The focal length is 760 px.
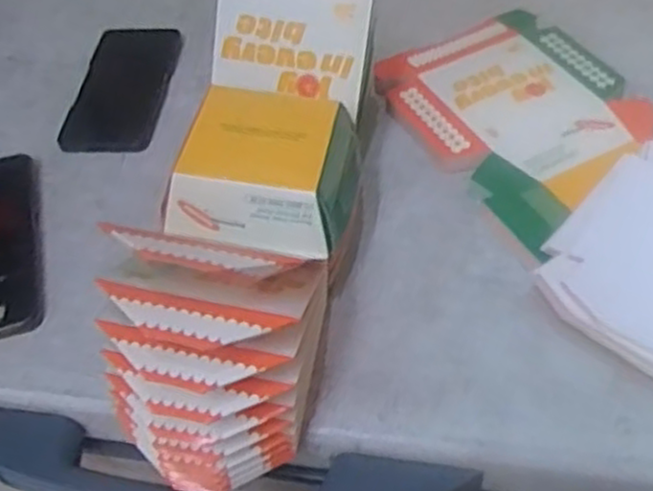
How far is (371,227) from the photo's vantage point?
1.840 ft

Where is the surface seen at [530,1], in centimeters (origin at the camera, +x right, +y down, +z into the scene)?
(19.8, -23.6, 73.4)

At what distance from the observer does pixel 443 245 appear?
1.777 feet

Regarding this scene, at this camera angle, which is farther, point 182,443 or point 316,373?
point 316,373

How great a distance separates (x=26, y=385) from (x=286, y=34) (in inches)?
11.64

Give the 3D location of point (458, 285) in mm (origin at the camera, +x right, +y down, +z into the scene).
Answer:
(91, 27, 522)

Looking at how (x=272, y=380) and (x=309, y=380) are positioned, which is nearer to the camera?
(x=272, y=380)

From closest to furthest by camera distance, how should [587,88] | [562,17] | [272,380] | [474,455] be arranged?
[272,380], [474,455], [587,88], [562,17]

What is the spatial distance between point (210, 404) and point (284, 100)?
0.688 ft

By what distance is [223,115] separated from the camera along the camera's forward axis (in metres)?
0.486

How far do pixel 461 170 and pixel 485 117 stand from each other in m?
0.055

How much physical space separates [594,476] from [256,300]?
0.223 metres

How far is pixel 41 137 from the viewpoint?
25.19 inches

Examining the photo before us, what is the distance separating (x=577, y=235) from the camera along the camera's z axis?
0.500m

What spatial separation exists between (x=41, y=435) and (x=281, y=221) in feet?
0.699

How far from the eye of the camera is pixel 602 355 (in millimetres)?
478

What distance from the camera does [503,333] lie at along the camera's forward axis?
0.495 m

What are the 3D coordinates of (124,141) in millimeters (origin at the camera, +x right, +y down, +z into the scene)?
(-169, -87, 639)

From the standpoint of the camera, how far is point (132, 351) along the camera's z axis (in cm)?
38.4

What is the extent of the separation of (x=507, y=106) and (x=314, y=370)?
0.901 ft

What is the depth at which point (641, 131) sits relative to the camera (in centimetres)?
57.5

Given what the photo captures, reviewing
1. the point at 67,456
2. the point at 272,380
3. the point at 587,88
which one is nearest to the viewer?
the point at 272,380

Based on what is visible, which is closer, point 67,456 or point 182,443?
point 182,443
